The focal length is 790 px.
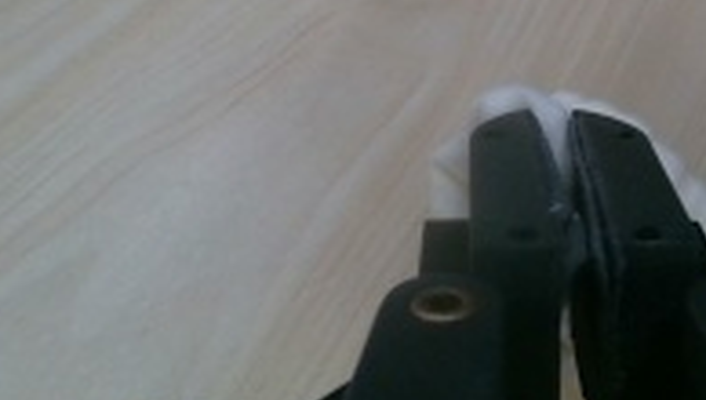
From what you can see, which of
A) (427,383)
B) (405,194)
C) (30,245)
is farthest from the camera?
(405,194)

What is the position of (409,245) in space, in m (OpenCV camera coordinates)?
(0.013, 0.010, 0.178)

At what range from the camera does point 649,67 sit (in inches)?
8.49

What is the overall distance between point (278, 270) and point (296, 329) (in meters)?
0.013

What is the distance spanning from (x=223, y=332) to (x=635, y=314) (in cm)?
10.3

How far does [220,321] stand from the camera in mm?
164

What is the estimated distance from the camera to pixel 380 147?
0.186 metres

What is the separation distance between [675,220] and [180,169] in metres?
0.118

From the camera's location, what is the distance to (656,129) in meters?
0.207

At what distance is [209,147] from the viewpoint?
0.177m

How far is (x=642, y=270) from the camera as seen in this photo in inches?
2.94

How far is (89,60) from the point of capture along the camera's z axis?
0.584 feet

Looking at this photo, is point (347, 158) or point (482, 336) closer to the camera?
point (482, 336)

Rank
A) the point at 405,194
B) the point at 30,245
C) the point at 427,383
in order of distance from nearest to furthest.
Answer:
the point at 427,383 < the point at 30,245 < the point at 405,194

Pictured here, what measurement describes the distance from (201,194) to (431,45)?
0.229ft

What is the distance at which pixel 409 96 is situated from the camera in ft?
0.634

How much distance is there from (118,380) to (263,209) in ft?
0.141

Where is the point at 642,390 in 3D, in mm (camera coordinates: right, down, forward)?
(29, 19, 78)

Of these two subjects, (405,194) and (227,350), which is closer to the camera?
(227,350)

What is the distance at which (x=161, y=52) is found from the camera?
183 mm

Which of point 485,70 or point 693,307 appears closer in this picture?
point 693,307

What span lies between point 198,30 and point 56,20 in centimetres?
2.9

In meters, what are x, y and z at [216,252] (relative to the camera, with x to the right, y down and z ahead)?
(-0.027, 0.010, 0.168)
